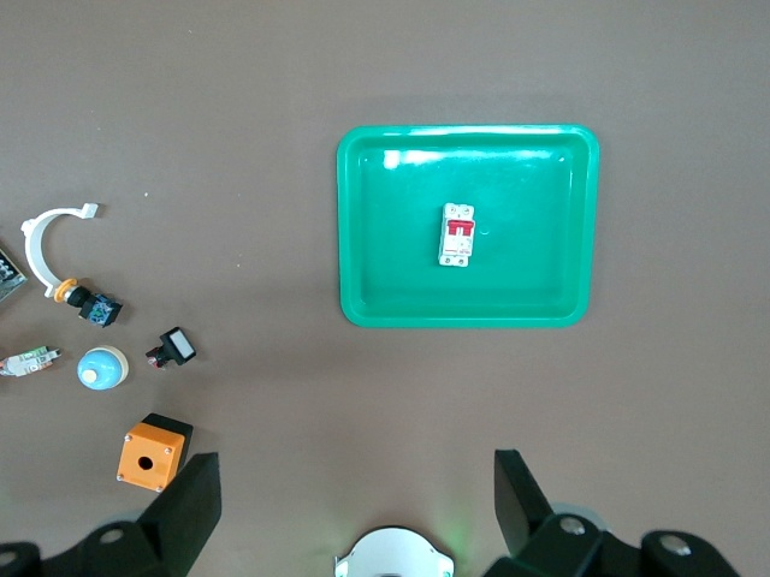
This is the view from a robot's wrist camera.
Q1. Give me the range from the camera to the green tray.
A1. ~0.615 meters.

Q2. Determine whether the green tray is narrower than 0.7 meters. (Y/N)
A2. Y.

